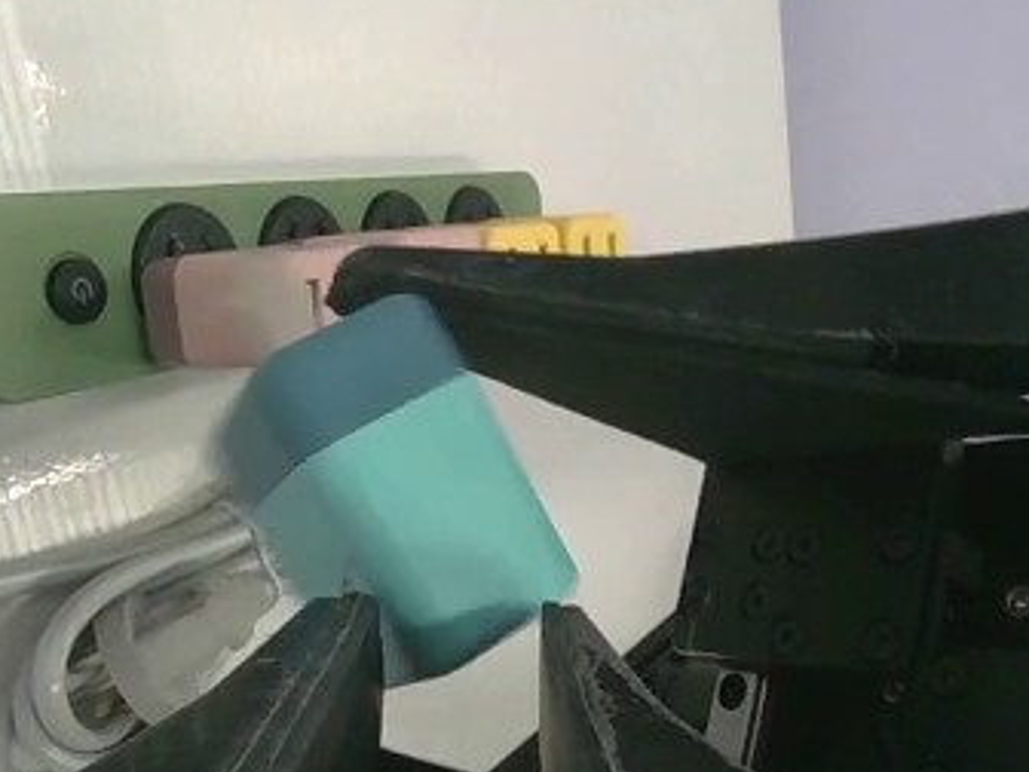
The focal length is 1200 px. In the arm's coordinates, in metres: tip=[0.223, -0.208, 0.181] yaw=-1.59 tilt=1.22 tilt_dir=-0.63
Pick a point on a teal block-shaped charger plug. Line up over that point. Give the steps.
Teal block-shaped charger plug: at (378, 476)
Where the gripper would land: (454, 616)
Gap right in the image ≈ -0.006 m
Gap up in the image ≈ 0.018 m
Image right, in the arm's axes = (cos(yaw), sin(yaw)) = (cos(-1.59), sin(-1.59)) = (-0.019, -1.000)
Image up, in the arm's axes = (-sin(yaw), cos(yaw)) = (1.000, -0.019)
Move = gap right × image right + gap up × image up = -0.006 × (-0.019, -1.000) + 0.018 × (1.000, -0.019) = (0.018, 0.006) m
Target = tip + move = (0.223, -0.208) + (0.018, 0.006) = (0.241, -0.202) m
Distance to move = √(0.018² + 0.006²) = 0.019 m
Lined up to begin with (within 0.02 m)? 0.019 < 0.02, so yes
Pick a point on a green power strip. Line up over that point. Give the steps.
Green power strip: at (32, 274)
Where the gripper would land: (454, 616)
Gap right in the image ≈ 0.046 m, ignoring height (the point only appears left of the landing spot because of the viewpoint)
Gap up in the image ≈ 0.061 m
Image right, in the arm's axes = (cos(yaw), sin(yaw)) = (cos(-1.59), sin(-1.59)) = (-0.019, -1.000)
Image up, in the arm's axes = (-sin(yaw), cos(yaw)) = (1.000, -0.019)
Move = gap right × image right + gap up × image up = 0.046 × (-0.019, -1.000) + 0.061 × (1.000, -0.019) = (0.060, -0.047) m
Target = tip + move = (0.223, -0.208) + (0.060, -0.047) = (0.283, -0.255) m
Distance to move = √(0.060² + (-0.047)²) = 0.076 m
Lined up to begin with (within 0.02 m)? 0.076 ≥ 0.02, so no
